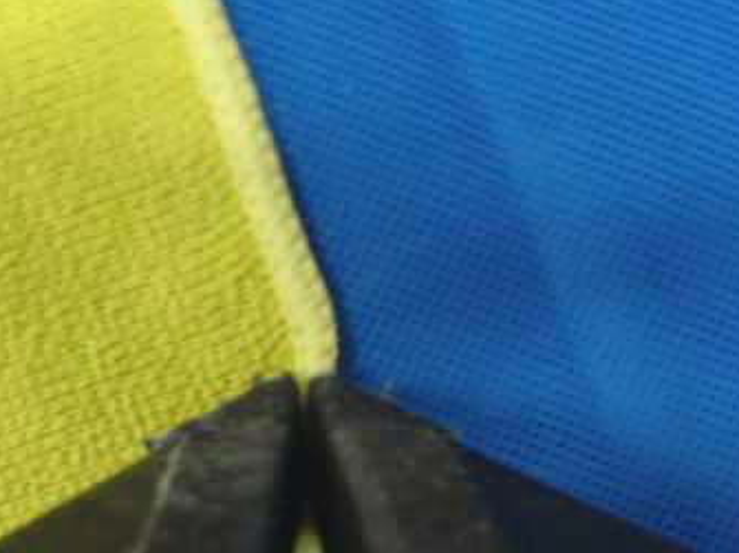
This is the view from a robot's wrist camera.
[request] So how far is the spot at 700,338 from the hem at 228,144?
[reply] Around 2.2 in
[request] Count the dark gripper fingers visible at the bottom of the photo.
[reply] two
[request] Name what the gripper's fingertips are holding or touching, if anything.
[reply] the edge of the yellow fabric
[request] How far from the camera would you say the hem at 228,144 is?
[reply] Around 6.4 in
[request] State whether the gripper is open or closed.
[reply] nearly closed
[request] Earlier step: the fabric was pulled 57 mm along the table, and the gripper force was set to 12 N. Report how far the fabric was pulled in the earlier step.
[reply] 57 mm
